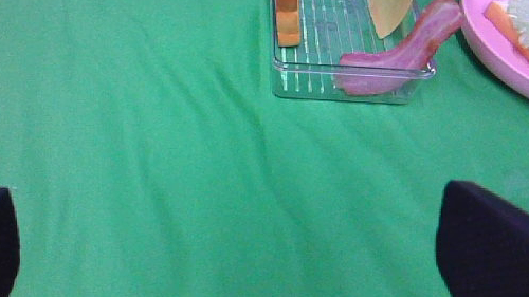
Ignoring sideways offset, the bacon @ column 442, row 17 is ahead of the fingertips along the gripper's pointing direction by 31.5cm.
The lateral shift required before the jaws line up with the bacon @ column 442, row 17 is 18.0cm right.
